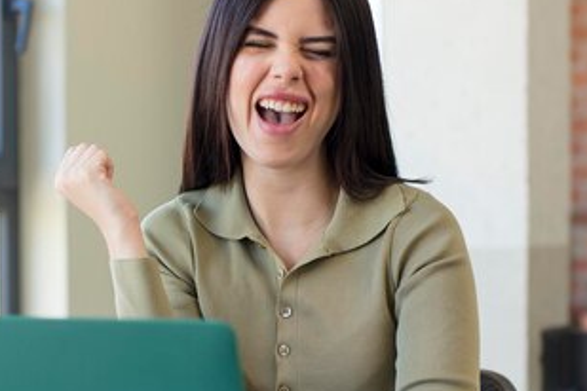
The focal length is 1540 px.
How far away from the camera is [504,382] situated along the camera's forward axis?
5.73 ft

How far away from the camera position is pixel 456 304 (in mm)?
1596

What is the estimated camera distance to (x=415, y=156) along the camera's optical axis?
11.9 feet

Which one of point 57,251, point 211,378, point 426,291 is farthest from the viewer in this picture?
point 57,251

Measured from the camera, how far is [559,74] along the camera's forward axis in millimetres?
3742

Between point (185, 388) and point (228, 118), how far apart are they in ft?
2.27

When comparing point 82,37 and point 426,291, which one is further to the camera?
point 82,37

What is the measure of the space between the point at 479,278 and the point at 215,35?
199 centimetres

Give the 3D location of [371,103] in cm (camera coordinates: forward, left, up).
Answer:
(174, -9, 10)

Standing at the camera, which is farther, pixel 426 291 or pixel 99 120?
pixel 99 120

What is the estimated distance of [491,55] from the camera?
3559 mm

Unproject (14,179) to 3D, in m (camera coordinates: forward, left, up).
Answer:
(3.57, 0.65, 0.04)

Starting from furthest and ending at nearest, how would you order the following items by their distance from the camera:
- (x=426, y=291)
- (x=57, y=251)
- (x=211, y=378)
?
(x=57, y=251)
(x=426, y=291)
(x=211, y=378)

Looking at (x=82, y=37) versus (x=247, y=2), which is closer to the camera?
(x=247, y=2)

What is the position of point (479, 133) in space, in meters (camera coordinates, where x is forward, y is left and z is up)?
(3.56, -0.42, 0.14)

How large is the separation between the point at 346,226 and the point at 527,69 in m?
1.91

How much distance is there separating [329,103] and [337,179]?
10 cm

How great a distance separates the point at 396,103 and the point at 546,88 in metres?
0.35

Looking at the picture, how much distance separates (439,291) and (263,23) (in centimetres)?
35

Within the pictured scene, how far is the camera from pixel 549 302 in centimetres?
372

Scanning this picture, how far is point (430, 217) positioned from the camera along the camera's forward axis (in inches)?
65.7

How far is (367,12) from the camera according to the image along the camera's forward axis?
171cm

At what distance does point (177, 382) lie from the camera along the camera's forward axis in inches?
43.6
